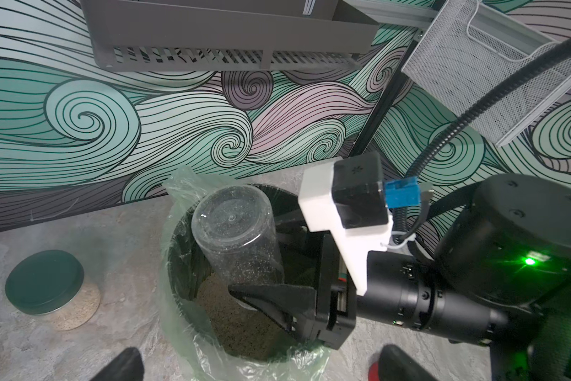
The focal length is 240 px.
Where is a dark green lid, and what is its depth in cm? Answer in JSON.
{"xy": [45, 279], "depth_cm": 32.8}
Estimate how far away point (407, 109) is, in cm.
68.1
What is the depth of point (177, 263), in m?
0.254
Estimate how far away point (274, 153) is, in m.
0.692
